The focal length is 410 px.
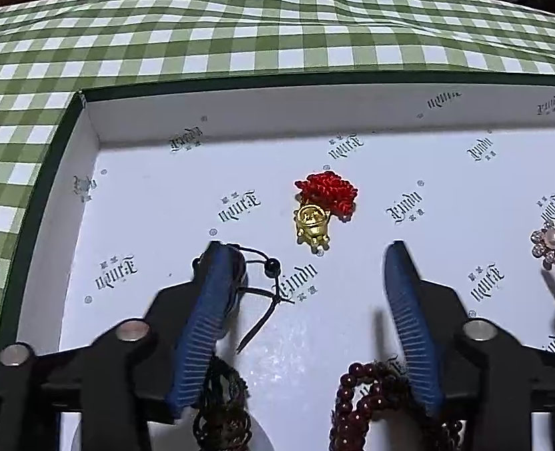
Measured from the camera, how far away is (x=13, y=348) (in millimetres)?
75

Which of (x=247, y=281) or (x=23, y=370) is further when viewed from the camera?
(x=247, y=281)

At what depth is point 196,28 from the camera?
9.60 inches

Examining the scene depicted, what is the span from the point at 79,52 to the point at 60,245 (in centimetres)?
15.8

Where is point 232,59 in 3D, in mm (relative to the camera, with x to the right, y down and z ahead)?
(-28, -97, 227)

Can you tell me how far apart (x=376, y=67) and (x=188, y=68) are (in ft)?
0.36

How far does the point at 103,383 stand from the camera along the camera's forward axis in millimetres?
68

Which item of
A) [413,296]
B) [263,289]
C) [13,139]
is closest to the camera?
[413,296]

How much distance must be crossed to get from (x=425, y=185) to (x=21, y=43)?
0.30 metres

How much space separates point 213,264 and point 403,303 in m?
0.05

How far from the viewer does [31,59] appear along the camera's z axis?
9.31 inches

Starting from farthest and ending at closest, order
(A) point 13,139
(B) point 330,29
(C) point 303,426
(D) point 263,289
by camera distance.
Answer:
(B) point 330,29
(A) point 13,139
(D) point 263,289
(C) point 303,426

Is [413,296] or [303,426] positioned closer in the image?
[413,296]

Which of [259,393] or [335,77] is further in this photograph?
[335,77]

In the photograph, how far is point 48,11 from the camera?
1.081 ft

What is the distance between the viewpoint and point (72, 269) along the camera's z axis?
0.16 m

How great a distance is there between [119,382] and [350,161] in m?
0.15

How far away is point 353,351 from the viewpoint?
141 millimetres

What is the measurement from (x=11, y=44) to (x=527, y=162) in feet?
1.18

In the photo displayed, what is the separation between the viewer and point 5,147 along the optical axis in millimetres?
197

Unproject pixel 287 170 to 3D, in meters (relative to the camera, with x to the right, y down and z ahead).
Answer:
(0.004, -0.025, 0.184)

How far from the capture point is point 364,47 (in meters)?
0.22

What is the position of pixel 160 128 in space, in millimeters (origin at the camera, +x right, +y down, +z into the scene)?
(-56, -45, 187)
